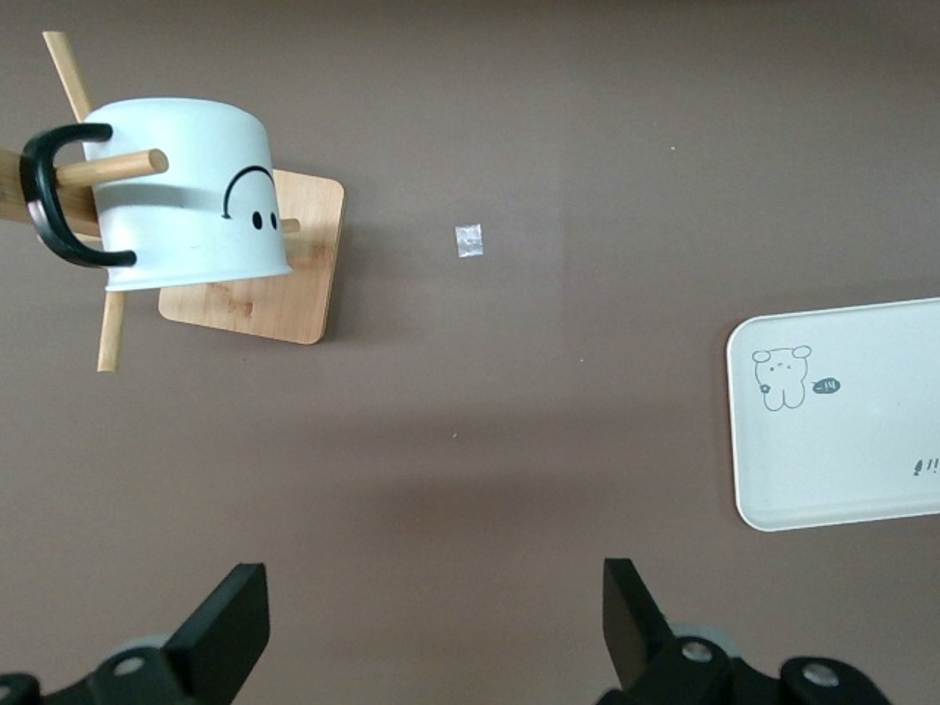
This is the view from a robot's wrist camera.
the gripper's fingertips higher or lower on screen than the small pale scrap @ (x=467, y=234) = Lower.
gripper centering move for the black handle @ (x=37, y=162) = Left 173 mm, then up 138 mm.
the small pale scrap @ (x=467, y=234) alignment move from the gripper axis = Right 3 mm, then up 149 mm.
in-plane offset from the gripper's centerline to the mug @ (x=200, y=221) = Left 122 mm, then up 119 mm.
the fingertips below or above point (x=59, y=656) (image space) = Above.
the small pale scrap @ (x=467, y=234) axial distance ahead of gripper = 405 mm.
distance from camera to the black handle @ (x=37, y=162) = 236 mm.
